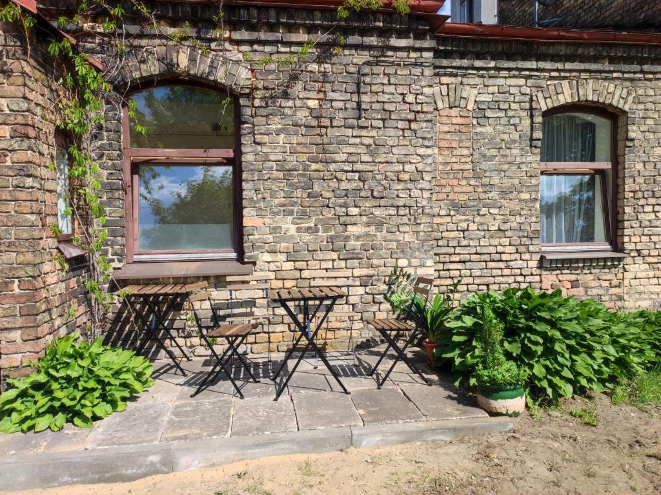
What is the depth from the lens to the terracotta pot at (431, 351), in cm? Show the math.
Edges: (429, 339), (429, 363)
Real span parallel to the image plane ≈ 26.0 cm
Span in pixels = 363 - 339 = 24 px
Focal length ≈ 410 px
Distance from the camera = focal length × real span / span in pixels = 410 × 26.0 / 24 = 444.2 cm
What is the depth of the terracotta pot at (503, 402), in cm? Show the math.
Edges: (476, 400), (525, 401)
Real span parallel to the image plane ≈ 40.6 cm
Span in pixels = √((525 - 476)² + (401 - 400)²) = 49 px
Distance from the camera = focal length × real span / span in pixels = 410 × 40.6 / 49 = 339.7 cm
